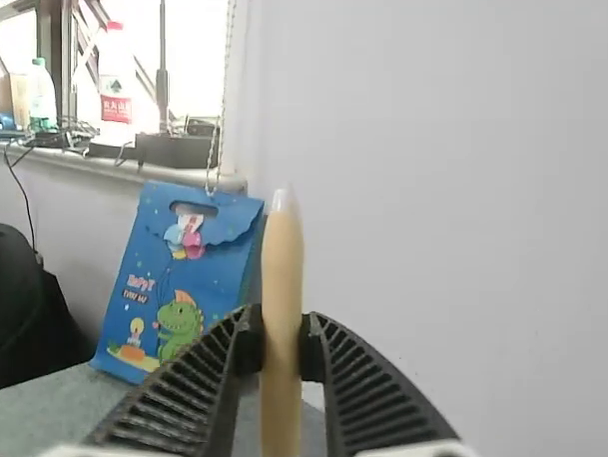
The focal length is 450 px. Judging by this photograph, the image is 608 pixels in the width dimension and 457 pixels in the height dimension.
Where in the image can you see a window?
(196,51)

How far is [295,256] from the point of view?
12.5cm

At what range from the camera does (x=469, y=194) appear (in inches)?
16.72

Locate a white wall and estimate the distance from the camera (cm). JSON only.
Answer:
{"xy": [463, 191], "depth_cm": 42.8}

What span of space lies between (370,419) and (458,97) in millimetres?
398

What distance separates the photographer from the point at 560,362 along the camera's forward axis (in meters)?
0.383

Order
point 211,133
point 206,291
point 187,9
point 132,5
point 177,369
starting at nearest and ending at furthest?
1. point 177,369
2. point 206,291
3. point 211,133
4. point 187,9
5. point 132,5

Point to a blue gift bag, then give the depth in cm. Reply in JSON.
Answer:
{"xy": [174, 281], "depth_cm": 58.8}

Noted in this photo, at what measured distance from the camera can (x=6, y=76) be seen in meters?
1.212

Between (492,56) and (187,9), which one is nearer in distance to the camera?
(492,56)

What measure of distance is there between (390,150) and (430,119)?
52 mm

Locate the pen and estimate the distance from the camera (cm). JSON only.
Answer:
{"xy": [281, 261], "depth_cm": 12.4}

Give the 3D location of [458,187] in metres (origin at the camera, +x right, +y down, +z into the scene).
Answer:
(0.149, -0.039, 0.431)

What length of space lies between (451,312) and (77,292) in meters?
0.772

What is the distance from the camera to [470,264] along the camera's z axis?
16.85 inches

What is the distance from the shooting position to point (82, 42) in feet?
4.118

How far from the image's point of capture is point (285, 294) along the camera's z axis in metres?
0.125

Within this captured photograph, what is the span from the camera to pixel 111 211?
0.820m

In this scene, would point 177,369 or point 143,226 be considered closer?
point 177,369

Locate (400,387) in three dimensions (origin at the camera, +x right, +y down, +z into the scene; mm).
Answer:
(21, 34, 95)

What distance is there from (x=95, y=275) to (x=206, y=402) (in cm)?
87.0
